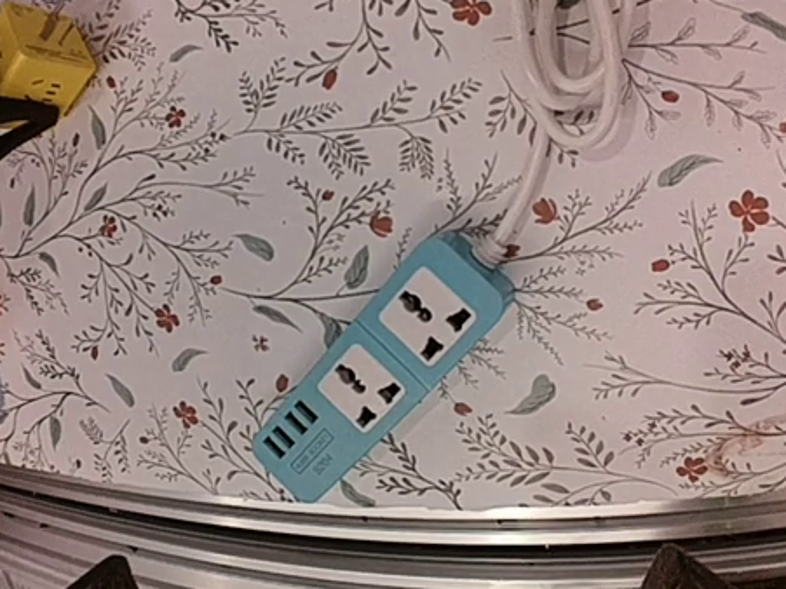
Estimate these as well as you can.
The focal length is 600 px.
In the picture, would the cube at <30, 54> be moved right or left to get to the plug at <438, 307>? Right.
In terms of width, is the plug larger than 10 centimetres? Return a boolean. False
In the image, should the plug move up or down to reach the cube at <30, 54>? Up.
